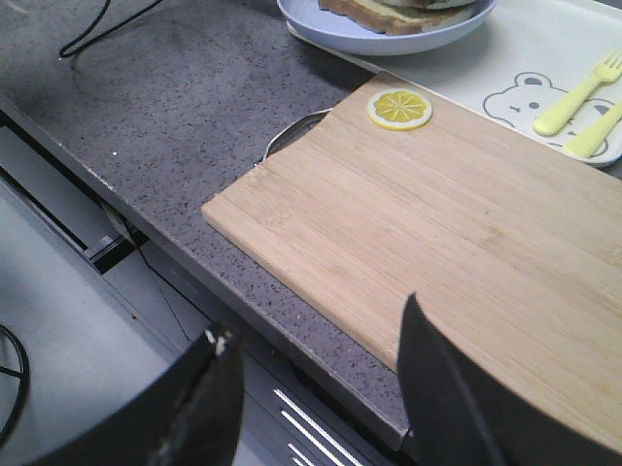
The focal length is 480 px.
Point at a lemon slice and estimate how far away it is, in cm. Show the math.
Pixel: (400, 109)
Edges: (367, 109), (431, 109)
Size in the image = 431 - 367 = 64 px
Actual size ≈ 5.8 cm
Distance = focal length · actual size / size in the image = 480 · 5.8 / 64 = 43.5 cm
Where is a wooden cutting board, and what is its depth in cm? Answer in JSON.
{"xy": [459, 213], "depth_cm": 36.4}
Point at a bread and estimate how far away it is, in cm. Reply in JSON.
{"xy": [392, 19], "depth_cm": 47.6}
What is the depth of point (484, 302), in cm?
31.6
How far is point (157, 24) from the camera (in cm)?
57.8
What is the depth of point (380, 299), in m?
0.32
